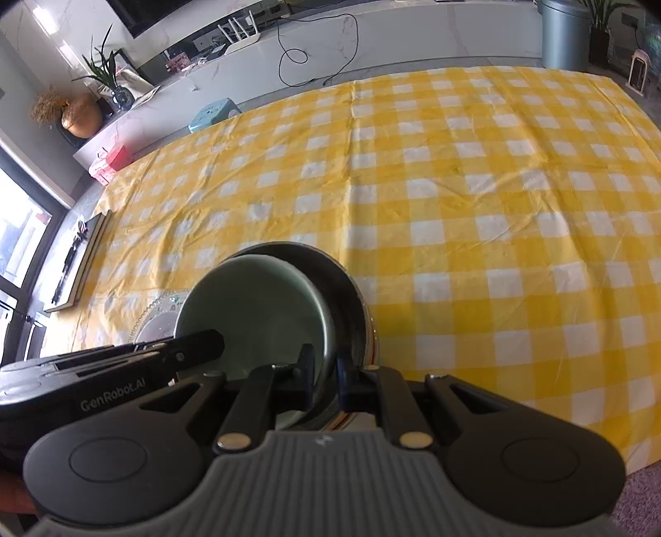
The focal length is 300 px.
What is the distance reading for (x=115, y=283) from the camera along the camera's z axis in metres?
0.401

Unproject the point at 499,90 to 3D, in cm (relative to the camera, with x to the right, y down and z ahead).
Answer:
(25.6, -27.8, 34.0)

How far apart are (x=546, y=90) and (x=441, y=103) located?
189 millimetres

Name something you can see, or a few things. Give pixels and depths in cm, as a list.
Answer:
- steel bowl (347, 289): 14.9 cm

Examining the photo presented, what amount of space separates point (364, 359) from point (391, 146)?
0.292 m

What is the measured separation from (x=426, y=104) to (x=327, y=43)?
1.161 m

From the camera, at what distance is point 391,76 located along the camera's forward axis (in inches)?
16.80

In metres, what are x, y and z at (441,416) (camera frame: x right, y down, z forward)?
(0.030, 0.035, 0.070)

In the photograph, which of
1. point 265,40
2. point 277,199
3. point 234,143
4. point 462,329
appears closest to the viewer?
point 462,329

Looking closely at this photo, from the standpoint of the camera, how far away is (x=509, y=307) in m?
0.216

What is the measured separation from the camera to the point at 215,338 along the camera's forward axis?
0.164 m

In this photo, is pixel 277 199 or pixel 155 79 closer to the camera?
pixel 277 199

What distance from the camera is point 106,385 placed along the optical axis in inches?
3.38

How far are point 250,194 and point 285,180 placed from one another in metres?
0.050

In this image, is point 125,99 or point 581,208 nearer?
point 581,208

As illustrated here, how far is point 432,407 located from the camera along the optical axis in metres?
0.077

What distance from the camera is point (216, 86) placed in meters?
1.345

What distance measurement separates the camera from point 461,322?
226 mm
